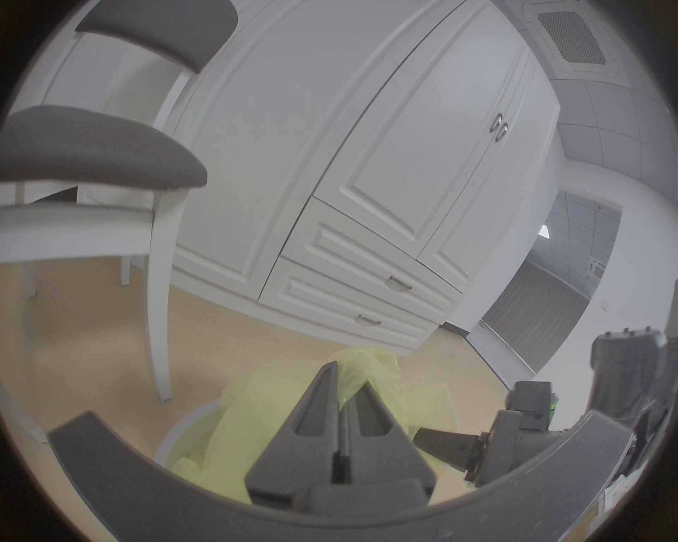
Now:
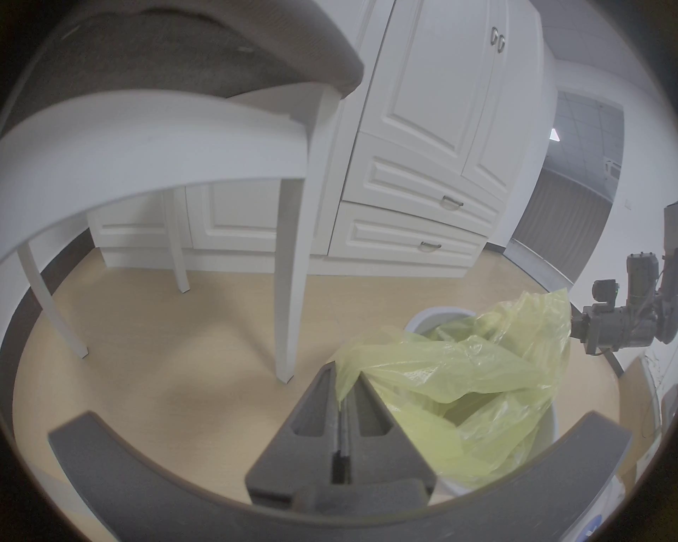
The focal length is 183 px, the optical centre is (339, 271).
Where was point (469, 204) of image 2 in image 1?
[419, 288]
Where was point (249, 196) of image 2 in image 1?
[199, 224]
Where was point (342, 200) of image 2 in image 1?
[281, 255]
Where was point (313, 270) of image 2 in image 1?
[243, 310]
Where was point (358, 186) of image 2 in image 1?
[299, 246]
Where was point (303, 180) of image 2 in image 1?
[148, 256]
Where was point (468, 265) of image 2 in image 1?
[412, 347]
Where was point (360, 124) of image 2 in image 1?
[315, 189]
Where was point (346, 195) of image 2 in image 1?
[285, 252]
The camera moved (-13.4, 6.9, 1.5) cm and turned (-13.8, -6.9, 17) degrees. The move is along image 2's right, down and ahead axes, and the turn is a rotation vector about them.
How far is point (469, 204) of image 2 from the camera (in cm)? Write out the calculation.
Match in image 1: (419, 288)
Lens distortion: too large to triangulate
Depth ≈ 58.7 cm
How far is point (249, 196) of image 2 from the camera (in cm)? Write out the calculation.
Match in image 1: (199, 224)
Lens distortion: too large to triangulate
Depth ≈ 40.6 cm
